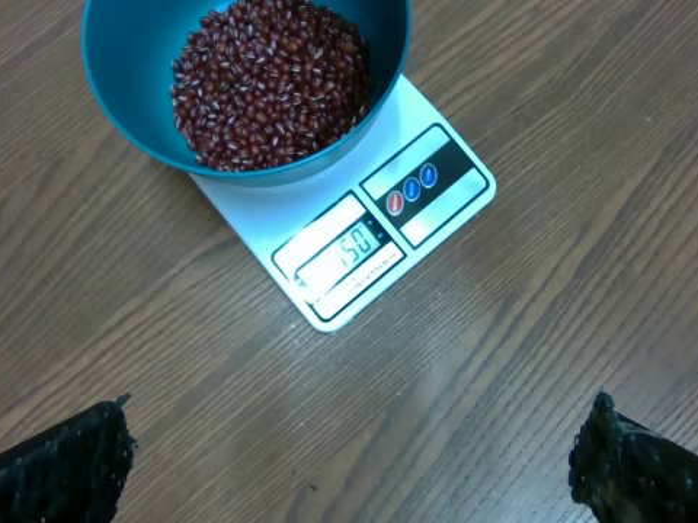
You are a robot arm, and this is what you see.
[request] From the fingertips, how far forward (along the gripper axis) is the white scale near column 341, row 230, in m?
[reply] Something like 0.207 m.
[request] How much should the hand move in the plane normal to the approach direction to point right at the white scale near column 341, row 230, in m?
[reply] To line the gripper up with the white scale near column 341, row 230 in its own frame, it should move 0.012 m to the left and 0.041 m down.
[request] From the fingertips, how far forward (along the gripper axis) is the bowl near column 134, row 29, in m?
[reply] Something like 0.226 m.
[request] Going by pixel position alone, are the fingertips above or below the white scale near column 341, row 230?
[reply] The fingertips appear below the white scale near column 341, row 230 in the picture.
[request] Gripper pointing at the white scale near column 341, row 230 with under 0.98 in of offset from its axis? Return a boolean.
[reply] false
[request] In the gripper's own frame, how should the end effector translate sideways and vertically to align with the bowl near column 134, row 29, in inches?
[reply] To line the gripper up with the bowl near column 134, row 29 in its own frame, it should move 5.1 in to the left and 2.9 in up.
